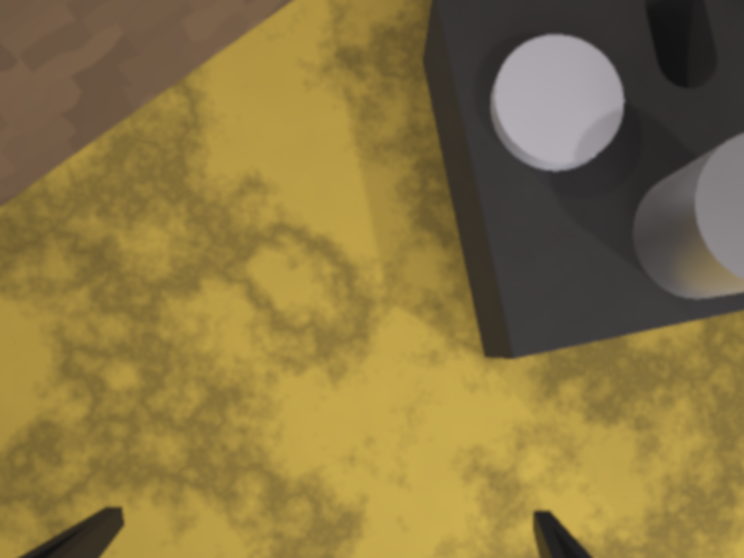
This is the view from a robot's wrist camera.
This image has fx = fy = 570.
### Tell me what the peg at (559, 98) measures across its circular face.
Around 0.049 meters.

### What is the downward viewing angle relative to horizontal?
Around 83 deg.

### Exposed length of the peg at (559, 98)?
Around 0.008 meters.

